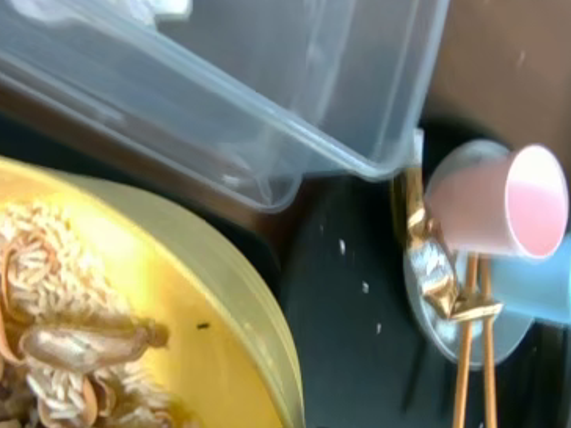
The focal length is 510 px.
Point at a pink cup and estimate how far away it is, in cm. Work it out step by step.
Position in the image: (496, 201)
Edge pixels: (425, 199), (566, 202)
Size in the image = √((566 − 425)² + (202 − 199)²) = 141 px
Real size ≈ 10.1 cm
Distance = focal length × real size / size in the image = 510 × 10.1 / 141 = 36.5 cm
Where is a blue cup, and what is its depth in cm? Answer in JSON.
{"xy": [554, 289], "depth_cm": 39.0}
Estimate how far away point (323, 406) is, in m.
0.348
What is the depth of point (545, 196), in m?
0.372
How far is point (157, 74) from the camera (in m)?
0.206
